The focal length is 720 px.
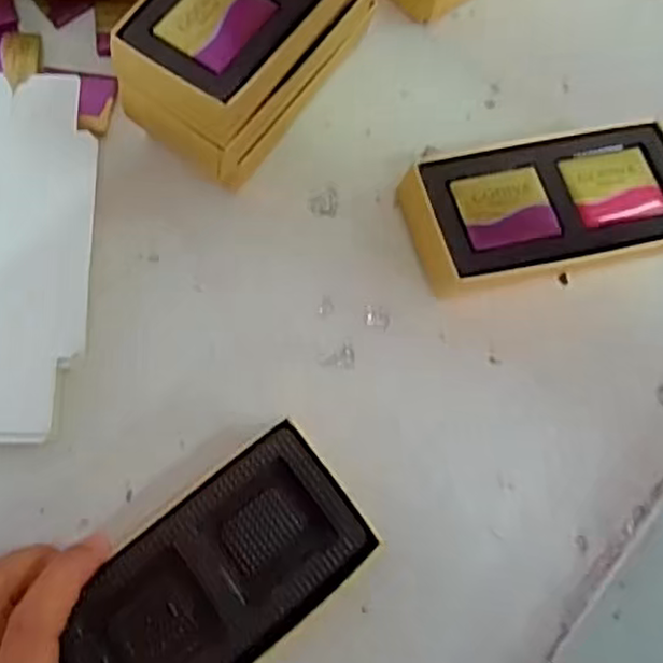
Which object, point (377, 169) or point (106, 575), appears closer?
point (106, 575)

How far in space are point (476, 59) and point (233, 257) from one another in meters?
0.169

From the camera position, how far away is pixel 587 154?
341 millimetres

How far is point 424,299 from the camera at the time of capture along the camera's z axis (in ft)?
1.129

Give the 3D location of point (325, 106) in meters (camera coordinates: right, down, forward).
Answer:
(-0.003, -0.114, 0.357)

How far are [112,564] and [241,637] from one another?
0.166 feet

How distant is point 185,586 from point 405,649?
9.1 centimetres

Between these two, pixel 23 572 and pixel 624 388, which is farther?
pixel 624 388

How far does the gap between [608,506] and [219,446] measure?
156mm

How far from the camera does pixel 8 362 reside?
11.06 inches

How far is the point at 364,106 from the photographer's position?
0.361m

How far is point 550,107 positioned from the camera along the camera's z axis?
14.86 inches

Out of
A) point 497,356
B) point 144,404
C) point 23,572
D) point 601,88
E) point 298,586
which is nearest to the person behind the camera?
point 23,572

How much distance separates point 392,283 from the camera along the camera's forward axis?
0.344m

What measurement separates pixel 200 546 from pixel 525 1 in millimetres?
316

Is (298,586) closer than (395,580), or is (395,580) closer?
(298,586)

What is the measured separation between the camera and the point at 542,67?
385mm

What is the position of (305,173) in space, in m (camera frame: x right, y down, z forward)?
(-0.013, -0.077, 0.346)

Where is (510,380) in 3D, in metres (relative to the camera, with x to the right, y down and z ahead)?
(0.072, 0.016, 0.346)

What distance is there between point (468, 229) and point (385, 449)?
9.7cm

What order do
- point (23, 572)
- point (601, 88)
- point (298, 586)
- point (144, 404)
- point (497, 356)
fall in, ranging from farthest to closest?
1. point (601, 88)
2. point (497, 356)
3. point (144, 404)
4. point (298, 586)
5. point (23, 572)

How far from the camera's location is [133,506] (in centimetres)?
30.3

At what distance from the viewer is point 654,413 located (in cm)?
35.3
